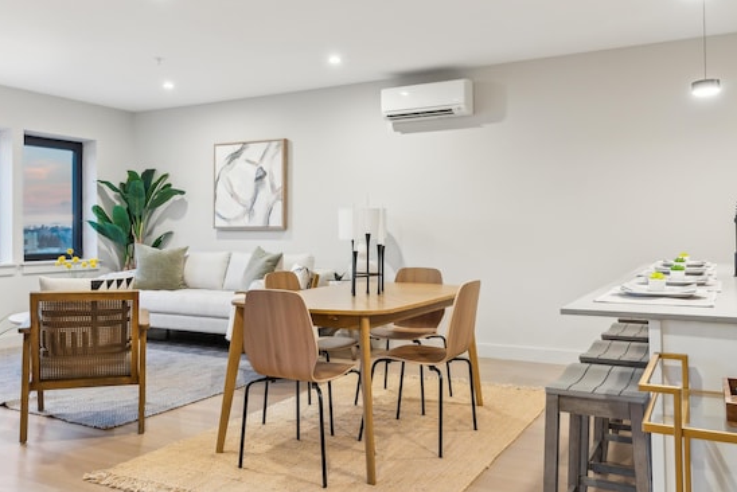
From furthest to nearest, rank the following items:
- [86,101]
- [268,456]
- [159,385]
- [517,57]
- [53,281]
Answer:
[86,101], [517,57], [159,385], [53,281], [268,456]

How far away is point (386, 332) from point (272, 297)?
56.4 inches

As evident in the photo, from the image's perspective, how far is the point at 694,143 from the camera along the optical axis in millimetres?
4649

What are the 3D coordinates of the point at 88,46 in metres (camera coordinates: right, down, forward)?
(-2.15, -1.53, 4.62)

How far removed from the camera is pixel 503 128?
525 cm

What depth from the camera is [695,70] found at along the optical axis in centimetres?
464

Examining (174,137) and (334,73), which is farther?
(174,137)

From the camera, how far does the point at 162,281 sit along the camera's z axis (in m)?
6.11

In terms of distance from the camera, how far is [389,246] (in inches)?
225

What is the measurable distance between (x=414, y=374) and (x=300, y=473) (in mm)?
2061

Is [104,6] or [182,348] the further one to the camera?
[182,348]

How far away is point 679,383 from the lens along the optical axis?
1.76 m

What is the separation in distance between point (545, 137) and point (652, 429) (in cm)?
396

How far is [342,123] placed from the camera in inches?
234

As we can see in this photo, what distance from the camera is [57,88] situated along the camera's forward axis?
19.4 feet

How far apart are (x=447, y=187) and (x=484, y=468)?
307cm

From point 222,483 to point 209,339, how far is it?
3.69 metres

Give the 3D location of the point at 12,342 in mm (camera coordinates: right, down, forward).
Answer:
(-3435, 928, 5876)

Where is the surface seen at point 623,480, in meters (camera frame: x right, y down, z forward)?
(1.11, 1.02, 2.73)

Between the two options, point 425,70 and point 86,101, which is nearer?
point 425,70

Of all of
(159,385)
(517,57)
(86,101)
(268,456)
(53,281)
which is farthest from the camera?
(86,101)

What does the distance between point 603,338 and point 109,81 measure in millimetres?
4917

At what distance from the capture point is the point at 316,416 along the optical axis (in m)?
3.58
